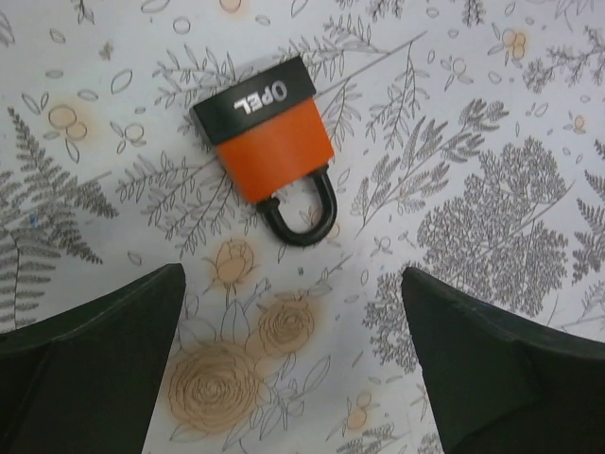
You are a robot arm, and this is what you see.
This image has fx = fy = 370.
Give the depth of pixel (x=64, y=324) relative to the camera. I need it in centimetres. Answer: 8.5 centimetres
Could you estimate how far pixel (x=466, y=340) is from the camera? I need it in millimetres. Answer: 94 millimetres
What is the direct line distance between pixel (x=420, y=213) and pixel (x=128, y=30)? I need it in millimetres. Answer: 151 millimetres
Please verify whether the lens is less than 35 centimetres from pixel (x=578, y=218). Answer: yes
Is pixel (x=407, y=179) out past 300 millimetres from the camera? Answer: no
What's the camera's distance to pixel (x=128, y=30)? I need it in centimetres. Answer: 13.6 centimetres
